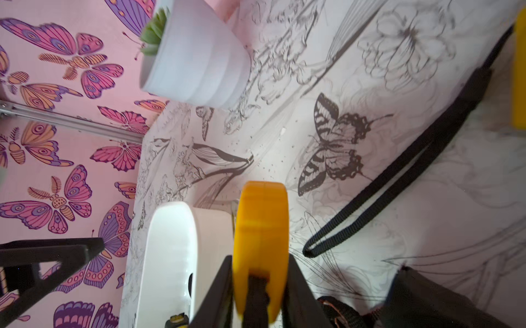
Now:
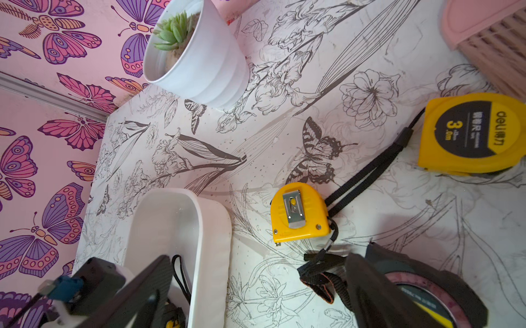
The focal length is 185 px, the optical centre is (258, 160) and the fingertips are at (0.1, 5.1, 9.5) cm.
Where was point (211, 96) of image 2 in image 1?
[207, 94]
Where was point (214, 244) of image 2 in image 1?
[214, 258]
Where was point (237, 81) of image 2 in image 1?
[235, 73]
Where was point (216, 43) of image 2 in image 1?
[197, 32]
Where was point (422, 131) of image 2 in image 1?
[513, 68]
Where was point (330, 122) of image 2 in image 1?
[349, 93]
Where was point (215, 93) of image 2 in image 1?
[210, 90]
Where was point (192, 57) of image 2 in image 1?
[172, 53]
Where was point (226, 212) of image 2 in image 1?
[232, 223]
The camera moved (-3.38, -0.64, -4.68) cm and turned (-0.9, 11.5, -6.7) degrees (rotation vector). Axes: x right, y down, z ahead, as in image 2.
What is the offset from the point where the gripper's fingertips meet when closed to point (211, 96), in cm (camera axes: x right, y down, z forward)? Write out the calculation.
Same point in image 1: (207, 94)
Lens distortion: small
Without the rotation = (207, 94) rotated by (0.9, -11.5, 6.7) degrees = (173, 77)
Parallax in x = 173 − 211 = -38 px
Pixels from centre = 173 − 258 = -85 px
Depth = (focal length × move right − pixels from centre × move ahead) / parallax = (185 × (-3.38) − (-85) × (-4.68)) / (-38) = (-625.3 − 397.8) / (-38) = -1023.1 / (-38) = 26.9 cm
Right of the camera ≈ -6.8 cm
Down from the camera ≈ -8.7 cm
Offset = (right, down, depth) − fingertips = (-6.8, -8.7, 26.9) − (0.1, 5.1, 9.5) = (-6.9, -13.8, 17.4) cm
Between the fingers? no
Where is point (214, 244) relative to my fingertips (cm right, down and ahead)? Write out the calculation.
Same point in image 1: (214, 258)
Lens distortion: small
Without the rotation = (214, 258) rotated by (0.9, -11.5, 6.7) degrees = (161, 253)
Parallax in x = 161 − 214 = -53 px
Pixels from centre = 161 − 258 = -97 px
Depth = (focal length × move right − pixels from centre × move ahead) / parallax = (185 × (-3.38) − (-97) × (-4.68)) / (-53) = (-625.3 − 453.96) / (-53) = -1079.26 / (-53) = 20.4 cm
Right of the camera ≈ -4.9 cm
Down from the camera ≈ 8.6 cm
Offset = (right, down, depth) − fingertips = (-4.9, 8.6, 20.4) − (0.1, 5.1, 9.5) = (-5.0, 3.5, 10.9) cm
Between the fingers? no
